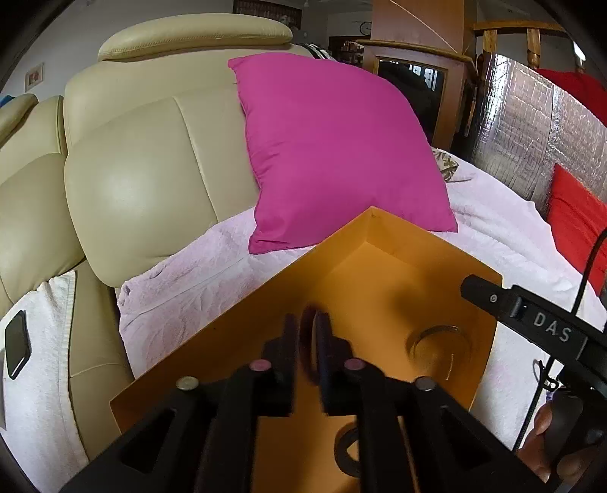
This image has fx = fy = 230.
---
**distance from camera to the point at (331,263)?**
270 millimeters

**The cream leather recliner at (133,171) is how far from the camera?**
252 millimeters

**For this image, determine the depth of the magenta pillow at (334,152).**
272 millimeters

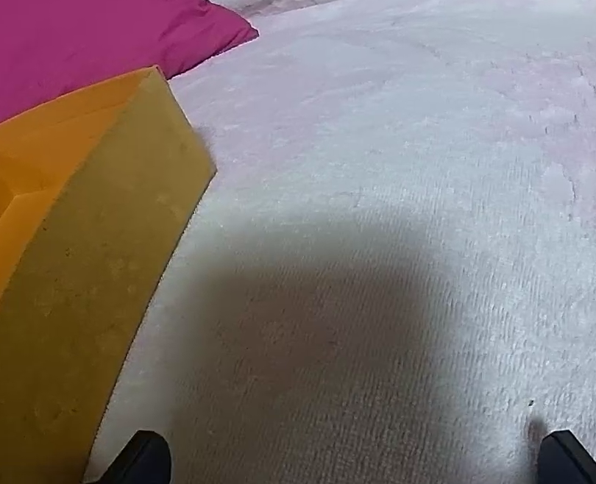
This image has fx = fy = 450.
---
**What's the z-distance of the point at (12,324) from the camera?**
113 millimeters

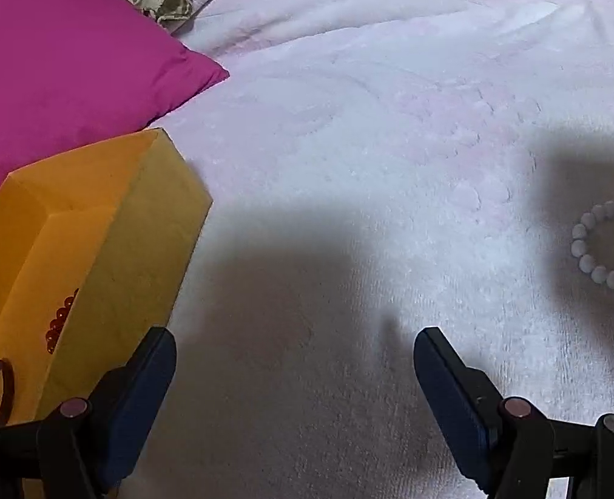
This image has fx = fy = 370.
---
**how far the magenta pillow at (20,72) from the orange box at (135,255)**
270 millimeters

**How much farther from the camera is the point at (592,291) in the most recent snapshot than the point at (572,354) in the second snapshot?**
25 millimeters

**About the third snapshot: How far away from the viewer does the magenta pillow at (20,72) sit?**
245 millimeters

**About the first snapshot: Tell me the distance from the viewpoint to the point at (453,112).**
549 millimeters

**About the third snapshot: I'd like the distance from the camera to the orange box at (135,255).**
160 millimeters

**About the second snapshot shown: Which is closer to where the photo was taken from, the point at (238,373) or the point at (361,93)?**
the point at (238,373)

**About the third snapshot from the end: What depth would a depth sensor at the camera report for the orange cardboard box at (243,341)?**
202 millimeters

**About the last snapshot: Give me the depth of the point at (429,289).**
160 millimeters

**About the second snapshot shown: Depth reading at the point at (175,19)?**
331 millimeters

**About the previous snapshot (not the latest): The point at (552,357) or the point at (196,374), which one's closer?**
the point at (552,357)

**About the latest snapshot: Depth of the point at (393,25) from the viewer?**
337 millimeters

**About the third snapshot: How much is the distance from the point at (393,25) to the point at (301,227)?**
281 millimeters

